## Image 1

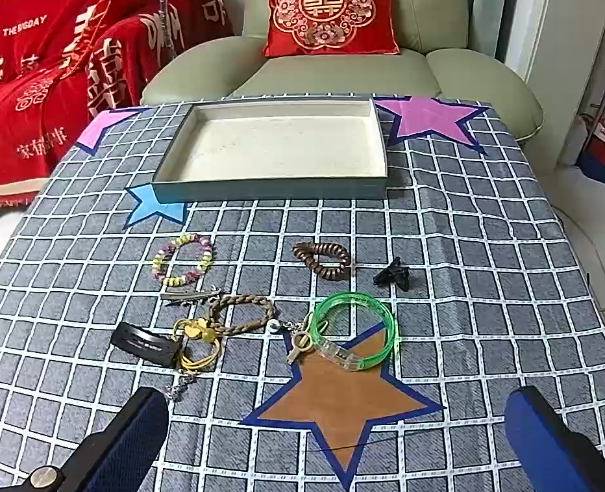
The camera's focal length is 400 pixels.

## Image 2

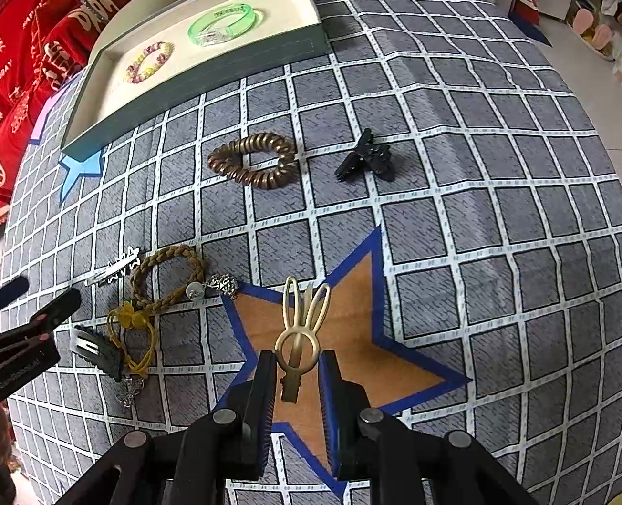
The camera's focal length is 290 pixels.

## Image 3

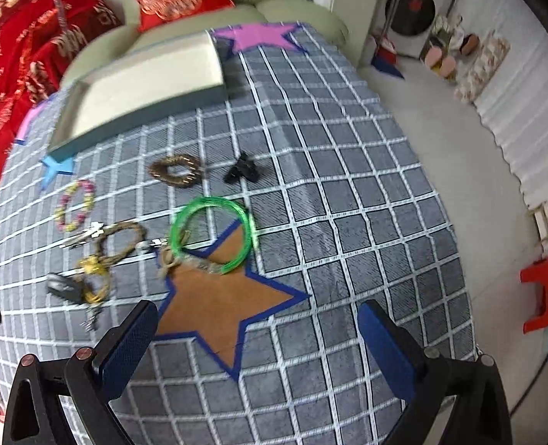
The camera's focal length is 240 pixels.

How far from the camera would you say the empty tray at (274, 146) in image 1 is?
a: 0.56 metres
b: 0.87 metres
a
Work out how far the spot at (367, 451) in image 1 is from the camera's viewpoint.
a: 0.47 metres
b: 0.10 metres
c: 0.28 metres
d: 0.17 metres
c
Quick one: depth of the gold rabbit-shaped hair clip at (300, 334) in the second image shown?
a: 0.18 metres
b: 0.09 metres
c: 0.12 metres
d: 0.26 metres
c
